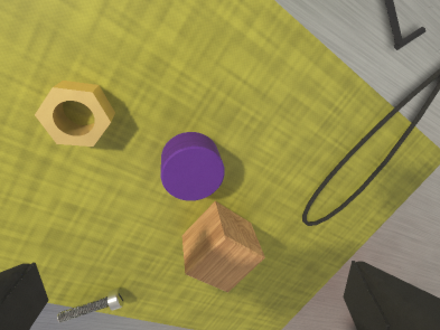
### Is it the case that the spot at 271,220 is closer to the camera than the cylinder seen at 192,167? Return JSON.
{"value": false}

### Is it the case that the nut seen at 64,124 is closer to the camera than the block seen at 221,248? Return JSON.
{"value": true}

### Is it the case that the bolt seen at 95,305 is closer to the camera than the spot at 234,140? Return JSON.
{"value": false}

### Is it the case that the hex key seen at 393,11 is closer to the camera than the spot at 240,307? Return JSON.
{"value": true}

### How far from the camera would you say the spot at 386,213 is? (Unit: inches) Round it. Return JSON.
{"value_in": 10}

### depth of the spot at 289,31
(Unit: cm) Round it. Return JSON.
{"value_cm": 17}

